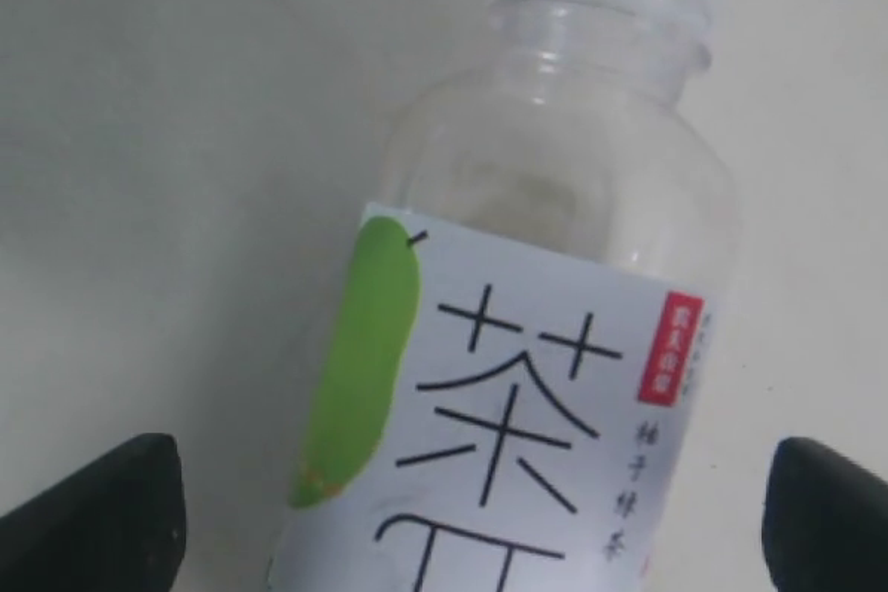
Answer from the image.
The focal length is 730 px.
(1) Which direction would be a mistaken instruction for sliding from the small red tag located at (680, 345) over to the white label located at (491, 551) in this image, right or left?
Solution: Right
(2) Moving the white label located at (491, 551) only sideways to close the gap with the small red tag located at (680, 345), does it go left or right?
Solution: Right
